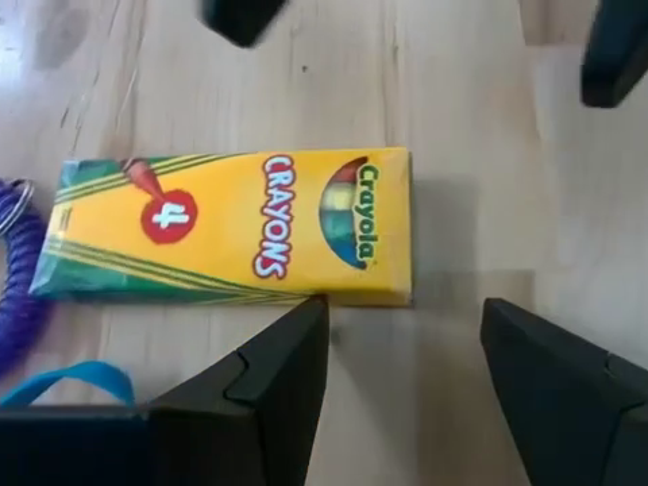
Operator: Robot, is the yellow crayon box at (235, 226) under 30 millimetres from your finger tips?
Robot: no
